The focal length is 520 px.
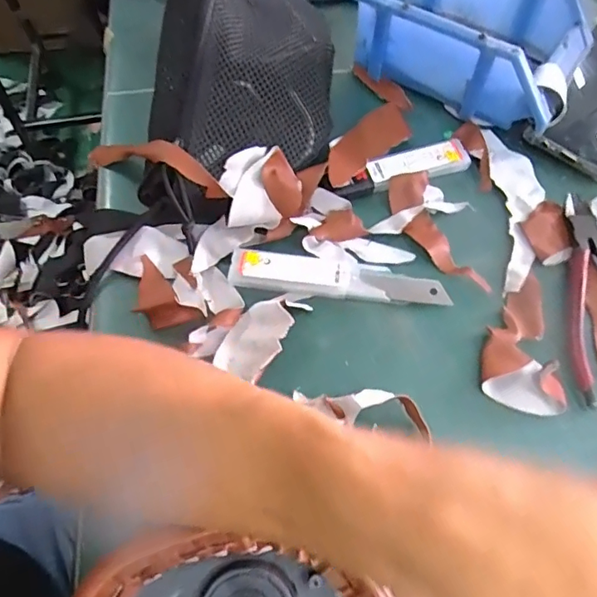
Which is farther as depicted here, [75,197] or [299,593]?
[75,197]

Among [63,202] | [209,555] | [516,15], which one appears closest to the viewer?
[209,555]

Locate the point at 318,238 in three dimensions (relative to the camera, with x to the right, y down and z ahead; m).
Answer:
(0.014, -0.043, 0.368)

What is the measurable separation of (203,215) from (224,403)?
0.659 ft

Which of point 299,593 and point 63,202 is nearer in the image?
point 299,593

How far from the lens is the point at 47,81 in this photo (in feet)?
5.286

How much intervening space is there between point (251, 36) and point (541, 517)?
35.7cm

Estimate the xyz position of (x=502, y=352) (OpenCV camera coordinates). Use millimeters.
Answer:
(128, 33, 331)

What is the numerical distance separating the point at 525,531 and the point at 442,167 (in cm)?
30.3

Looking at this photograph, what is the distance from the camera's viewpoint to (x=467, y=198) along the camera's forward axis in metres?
0.388

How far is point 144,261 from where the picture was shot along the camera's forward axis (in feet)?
1.172

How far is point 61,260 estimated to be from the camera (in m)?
0.943

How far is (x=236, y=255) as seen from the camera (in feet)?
1.169

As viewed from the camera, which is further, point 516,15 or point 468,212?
point 516,15

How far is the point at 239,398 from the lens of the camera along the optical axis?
195 millimetres

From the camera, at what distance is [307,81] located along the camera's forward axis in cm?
39.2

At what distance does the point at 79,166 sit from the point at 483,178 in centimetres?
123.4

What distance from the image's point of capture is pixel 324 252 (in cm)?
35.8

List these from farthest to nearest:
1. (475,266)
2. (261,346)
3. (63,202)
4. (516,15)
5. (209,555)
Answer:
1. (63,202)
2. (516,15)
3. (475,266)
4. (261,346)
5. (209,555)

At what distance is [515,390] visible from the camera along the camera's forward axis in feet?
1.048

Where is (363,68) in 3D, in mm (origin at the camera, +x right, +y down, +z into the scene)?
(57, -201, 439)

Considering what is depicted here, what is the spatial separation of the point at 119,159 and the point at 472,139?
27.7 cm
